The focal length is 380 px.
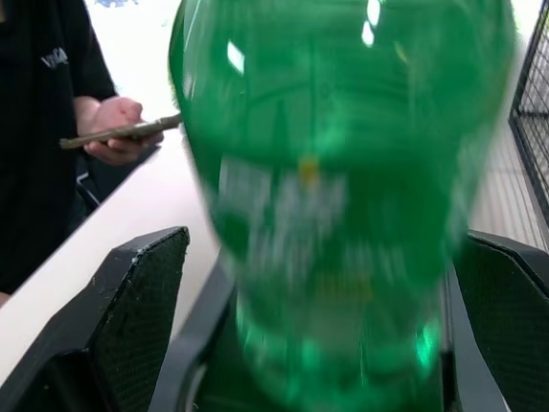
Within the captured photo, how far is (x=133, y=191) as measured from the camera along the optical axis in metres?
0.352

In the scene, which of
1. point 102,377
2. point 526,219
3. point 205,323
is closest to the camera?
point 102,377

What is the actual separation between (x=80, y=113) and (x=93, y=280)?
27.22 inches

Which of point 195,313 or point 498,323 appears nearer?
point 498,323

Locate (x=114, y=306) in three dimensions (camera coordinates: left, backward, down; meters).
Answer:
(0.026, -0.062, 0.016)

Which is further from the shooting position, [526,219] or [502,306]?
[526,219]

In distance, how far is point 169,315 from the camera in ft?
0.278

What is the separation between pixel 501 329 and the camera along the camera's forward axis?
0.240 ft

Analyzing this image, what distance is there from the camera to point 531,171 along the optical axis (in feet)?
1.008

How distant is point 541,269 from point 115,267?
78 mm

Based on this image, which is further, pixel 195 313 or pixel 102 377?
pixel 195 313

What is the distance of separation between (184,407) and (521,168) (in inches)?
12.63

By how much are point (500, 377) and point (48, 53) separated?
27.83 inches

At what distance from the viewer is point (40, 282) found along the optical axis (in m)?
0.267

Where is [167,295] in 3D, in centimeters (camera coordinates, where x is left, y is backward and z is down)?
(2.4, -8.4, 2.0)

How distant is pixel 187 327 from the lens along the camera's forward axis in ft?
0.465

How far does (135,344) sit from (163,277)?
1.8 centimetres

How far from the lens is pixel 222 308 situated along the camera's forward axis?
0.150 metres

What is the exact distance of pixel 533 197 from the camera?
284 millimetres

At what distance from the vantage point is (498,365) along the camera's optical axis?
74 millimetres

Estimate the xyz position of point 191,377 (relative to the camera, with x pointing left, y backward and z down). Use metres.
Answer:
(0.029, -0.129, 0.059)

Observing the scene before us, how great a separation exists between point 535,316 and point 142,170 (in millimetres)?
374

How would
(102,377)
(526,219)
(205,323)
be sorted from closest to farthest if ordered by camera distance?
(102,377) → (205,323) → (526,219)
